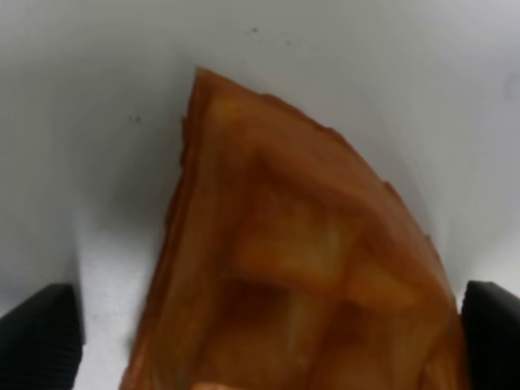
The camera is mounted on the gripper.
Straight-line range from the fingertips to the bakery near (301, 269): 3.0 cm.
